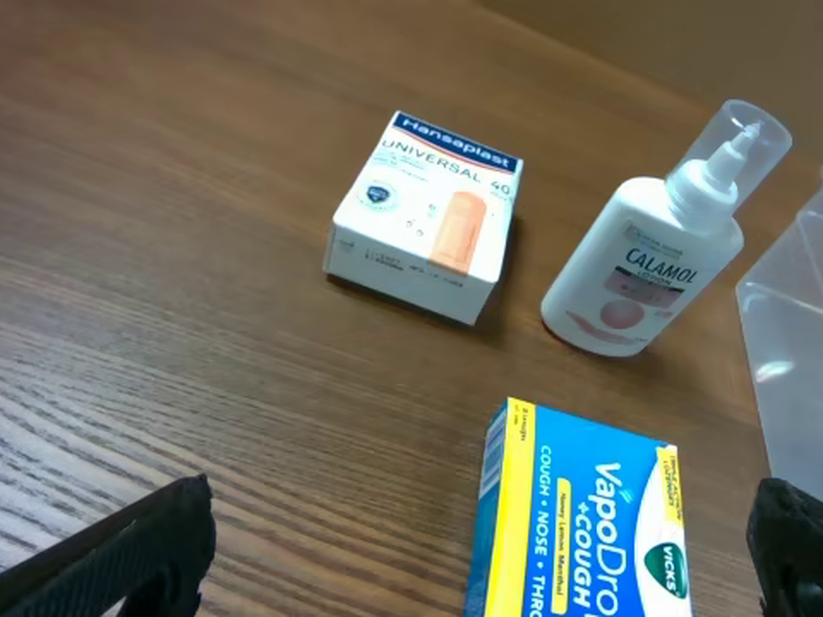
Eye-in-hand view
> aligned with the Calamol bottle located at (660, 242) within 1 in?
no
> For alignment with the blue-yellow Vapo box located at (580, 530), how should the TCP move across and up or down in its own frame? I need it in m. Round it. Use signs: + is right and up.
(0.04, -0.09)
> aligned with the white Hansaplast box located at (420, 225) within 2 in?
yes
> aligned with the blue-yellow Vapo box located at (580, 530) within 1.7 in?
no
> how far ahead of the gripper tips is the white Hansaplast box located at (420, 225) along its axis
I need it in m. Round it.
0.18
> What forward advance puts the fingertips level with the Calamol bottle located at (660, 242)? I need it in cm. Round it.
16
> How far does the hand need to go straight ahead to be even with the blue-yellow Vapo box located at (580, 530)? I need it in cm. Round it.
8
